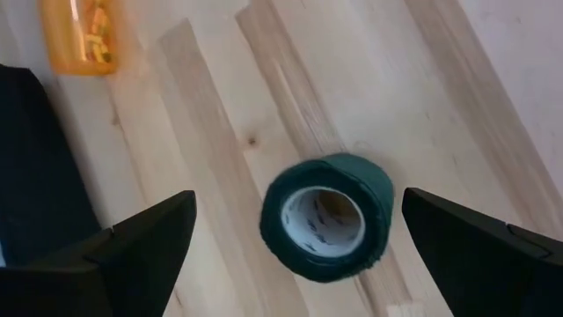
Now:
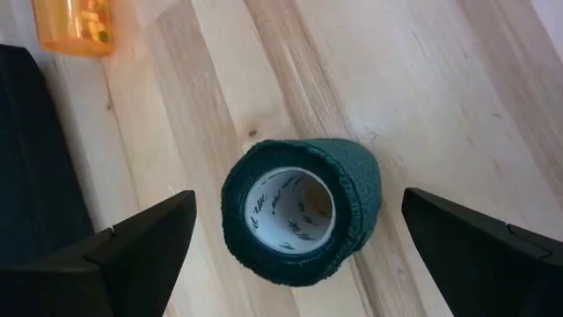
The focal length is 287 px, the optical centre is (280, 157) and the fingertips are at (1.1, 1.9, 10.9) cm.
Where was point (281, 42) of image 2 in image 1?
[274, 62]
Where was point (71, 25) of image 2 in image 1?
[78, 50]
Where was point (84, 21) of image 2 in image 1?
[89, 44]
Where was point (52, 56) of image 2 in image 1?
[55, 74]
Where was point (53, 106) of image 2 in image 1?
[57, 121]
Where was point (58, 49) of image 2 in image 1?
[64, 71]
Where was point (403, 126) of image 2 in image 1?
[381, 131]
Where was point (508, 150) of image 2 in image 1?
[463, 147]
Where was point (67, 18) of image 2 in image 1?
[74, 43]
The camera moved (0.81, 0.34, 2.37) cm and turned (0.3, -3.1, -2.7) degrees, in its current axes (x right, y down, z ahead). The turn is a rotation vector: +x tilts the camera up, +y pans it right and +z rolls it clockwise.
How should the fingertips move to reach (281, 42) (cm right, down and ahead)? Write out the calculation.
Match in image 1: (274, 62)
Lens distortion: small
Without the rotation = (274, 62) rotated by (-0.3, 3.1, 2.7) degrees = (294, 64)
Shift in y = 64 - 42 = 22 px
Pixels from centre = 64 - 157 = -93 px
Depth = (focal length · move down - pixels from centre · move ahead) / shift = (287 · 0.34 - (-93) · 2.37) / 22 = (97.58 - (-220.41)) / 22 = 317.99 / 22 = 14.5 cm
Right of the camera = (x - centre x) · depth / focal length = (281 - 280) · 14.5 / 287 = 0.1 cm
Down from the camera = (y - centre y) · depth / focal length = (42 - 157) · 14.5 / 287 = -5.8 cm
From the fingertips = (right, down, depth) - fingertips = (0.1, -5.8, 14.5) - (1.1, 1.9, 10.9) = (-1.0, -7.7, 3.6) cm
Would closing now pinch that exact spot? no
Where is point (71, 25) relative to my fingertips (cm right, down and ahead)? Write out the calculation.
Match in image 1: (78, 50)
Lens distortion: small
Without the rotation = (78, 50) rotated by (-0.3, 3.1, 2.7) degrees = (106, 47)
Shift in x = 106 - 71 = 35 px
Pixels from centre = 106 - 280 = -174 px
Depth = (focal length · move right - pixels from centre · move ahead) / shift = (287 · 0.81 - (-174) · 2.37) / 35 = (232.47 - (-412.38)) / 35 = 644.85 / 35 = 18.4 cm
Right of the camera ≈ -13.6 cm
Down from the camera ≈ -8.5 cm
From the fingertips = (right, down, depth) - fingertips = (-13.6, -8.5, 18.4) - (1.1, 1.9, 10.9) = (-14.7, -10.4, 7.5) cm
Would closing now pinch that exact spot? no
